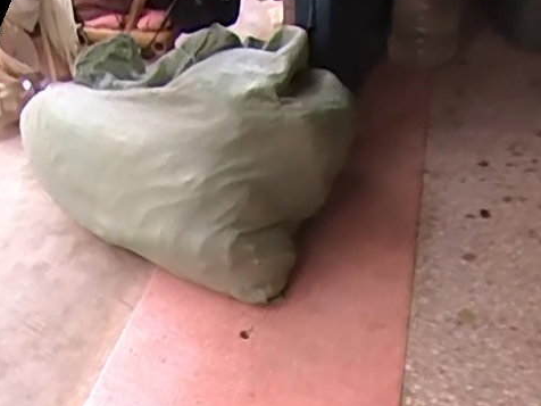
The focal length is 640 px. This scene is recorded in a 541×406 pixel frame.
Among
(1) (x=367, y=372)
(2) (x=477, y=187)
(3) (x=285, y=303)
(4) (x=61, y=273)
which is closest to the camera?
(1) (x=367, y=372)

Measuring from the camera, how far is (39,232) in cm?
145.8

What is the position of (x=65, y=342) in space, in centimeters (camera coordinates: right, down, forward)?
(-38.3, 26.1, 118.7)

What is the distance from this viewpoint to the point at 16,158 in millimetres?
1750

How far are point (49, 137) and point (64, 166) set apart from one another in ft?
0.237

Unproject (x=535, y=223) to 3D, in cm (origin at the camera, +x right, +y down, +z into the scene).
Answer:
(58.8, 4.5, 140.4)

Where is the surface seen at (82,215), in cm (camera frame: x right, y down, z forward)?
(-38.6, 2.6, 130.5)

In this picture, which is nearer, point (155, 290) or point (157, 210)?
point (157, 210)

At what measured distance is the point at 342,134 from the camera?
1239 mm

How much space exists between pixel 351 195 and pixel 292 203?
0.771 ft

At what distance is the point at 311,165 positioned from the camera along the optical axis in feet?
3.942

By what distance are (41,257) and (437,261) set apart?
84.9cm

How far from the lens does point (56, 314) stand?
124.7cm

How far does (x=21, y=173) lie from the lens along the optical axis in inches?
66.03

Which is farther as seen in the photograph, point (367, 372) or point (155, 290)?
point (155, 290)

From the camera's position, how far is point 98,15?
1.670 m

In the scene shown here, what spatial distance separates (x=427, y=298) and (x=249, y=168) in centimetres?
43.1

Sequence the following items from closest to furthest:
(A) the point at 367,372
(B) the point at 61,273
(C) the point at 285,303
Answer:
(A) the point at 367,372 < (C) the point at 285,303 < (B) the point at 61,273

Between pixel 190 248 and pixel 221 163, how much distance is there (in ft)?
0.526

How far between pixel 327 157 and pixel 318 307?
28.7cm

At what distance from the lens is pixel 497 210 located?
57.13 inches

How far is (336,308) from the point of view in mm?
1215

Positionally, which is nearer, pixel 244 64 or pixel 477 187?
pixel 244 64
